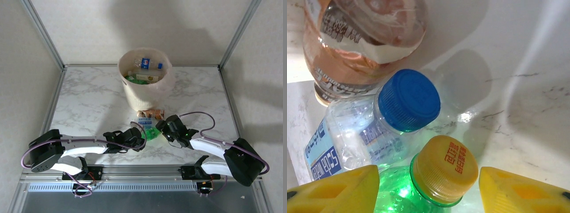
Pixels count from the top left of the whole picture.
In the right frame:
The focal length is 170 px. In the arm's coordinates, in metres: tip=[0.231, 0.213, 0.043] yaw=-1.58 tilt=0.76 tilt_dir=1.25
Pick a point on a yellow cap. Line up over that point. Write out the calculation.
Yellow cap: at (444, 168)
Spot straight below the gripper: (429, 175)
Offset right in the picture ≈ 0.011 m
Offset up in the picture ≈ 0.010 m
Picture right, in the arm's axes = (cos(yaw), sin(yaw)) = (cos(-1.58), sin(-1.58)) = (-0.009, -1.000)
Picture up, in the arm's axes = (-sin(yaw), cos(yaw)) = (1.000, -0.009)
Move = offset right * picture right + offset up * picture up = 0.011 * (-0.009, -1.000) + 0.010 * (1.000, -0.009) = (0.010, -0.011) m
Goal = tip + move = (0.231, 0.213) + (0.010, -0.011) = (0.241, 0.202) m
Length of the move = sqrt(0.010^2 + (-0.011)^2) = 0.015 m
Lined up already (within 0.02 m)? 0.015 < 0.02, so yes
